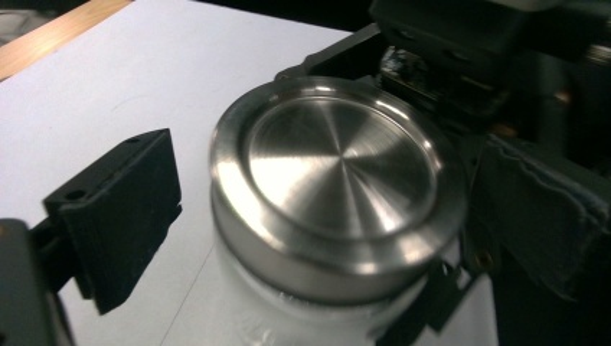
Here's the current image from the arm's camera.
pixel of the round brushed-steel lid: (x=339, y=173)
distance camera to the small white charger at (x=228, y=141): No small white charger in this image
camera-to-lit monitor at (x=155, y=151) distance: Lit monitor not found
